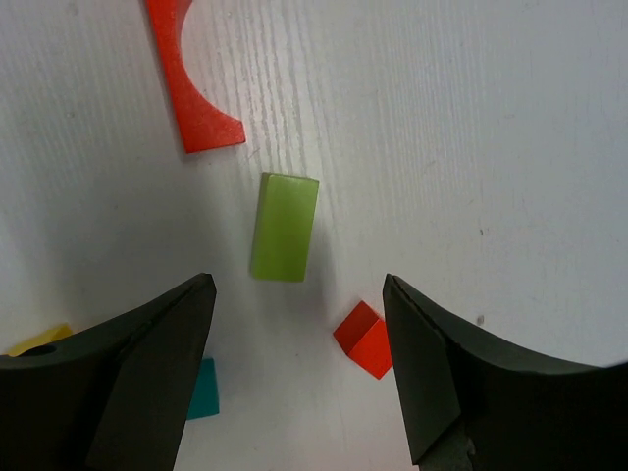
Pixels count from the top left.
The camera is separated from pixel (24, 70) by 15.2cm.
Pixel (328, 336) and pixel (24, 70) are 18.3cm apart.
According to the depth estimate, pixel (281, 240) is 18.1cm from the camera.
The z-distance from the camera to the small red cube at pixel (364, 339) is 19.1cm.
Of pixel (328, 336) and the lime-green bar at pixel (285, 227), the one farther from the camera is pixel (328, 336).
